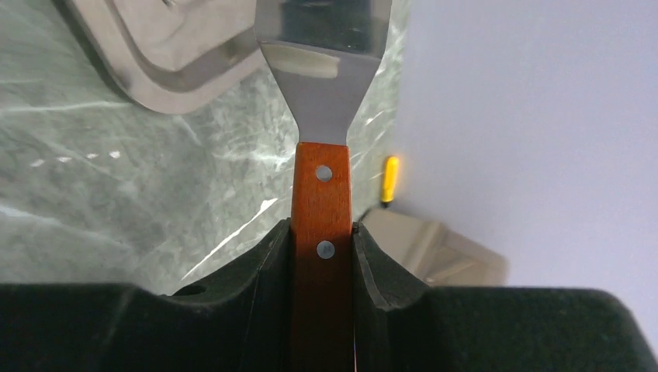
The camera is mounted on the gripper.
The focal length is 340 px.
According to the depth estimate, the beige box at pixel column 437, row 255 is 17.6 in from the camera.
